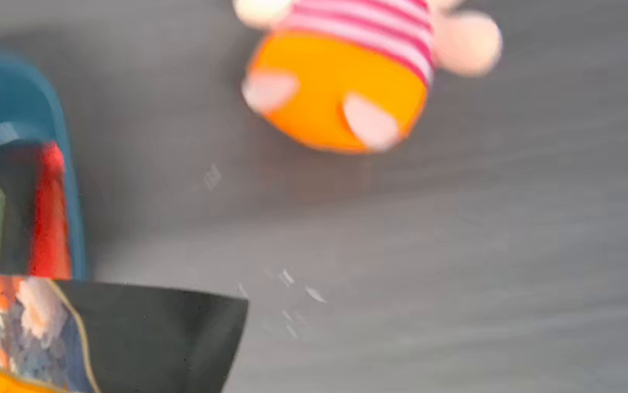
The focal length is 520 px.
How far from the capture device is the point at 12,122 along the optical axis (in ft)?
0.910

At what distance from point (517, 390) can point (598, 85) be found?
17.3 cm

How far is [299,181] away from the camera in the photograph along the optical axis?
326 mm

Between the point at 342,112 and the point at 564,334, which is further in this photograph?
the point at 564,334

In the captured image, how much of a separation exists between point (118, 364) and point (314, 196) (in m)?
0.232

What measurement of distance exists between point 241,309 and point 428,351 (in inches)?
8.75

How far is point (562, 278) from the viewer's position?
0.329 metres

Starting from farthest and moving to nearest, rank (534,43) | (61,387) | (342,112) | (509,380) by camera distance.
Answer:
(534,43)
(509,380)
(342,112)
(61,387)

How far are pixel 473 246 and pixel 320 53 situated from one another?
0.438 feet

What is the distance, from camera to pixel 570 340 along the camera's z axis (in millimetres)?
320

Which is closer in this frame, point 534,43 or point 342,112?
point 342,112

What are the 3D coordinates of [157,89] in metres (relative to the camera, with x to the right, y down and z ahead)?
(-0.103, -0.065, 0.332)

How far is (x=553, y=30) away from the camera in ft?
1.226

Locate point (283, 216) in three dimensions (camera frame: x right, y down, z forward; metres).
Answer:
(-0.021, 0.011, 0.318)

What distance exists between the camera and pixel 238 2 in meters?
0.323

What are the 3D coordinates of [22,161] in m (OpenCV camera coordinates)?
(-0.165, -0.020, 0.268)

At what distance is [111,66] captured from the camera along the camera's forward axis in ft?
1.095

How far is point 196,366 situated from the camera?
9.8 centimetres

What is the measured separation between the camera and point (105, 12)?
13.60 inches

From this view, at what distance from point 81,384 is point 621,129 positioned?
0.343 metres

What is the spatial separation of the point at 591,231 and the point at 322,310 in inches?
5.93

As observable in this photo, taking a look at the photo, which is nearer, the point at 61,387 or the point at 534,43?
the point at 61,387

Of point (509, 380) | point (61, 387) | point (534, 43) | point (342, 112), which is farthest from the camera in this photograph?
point (534, 43)
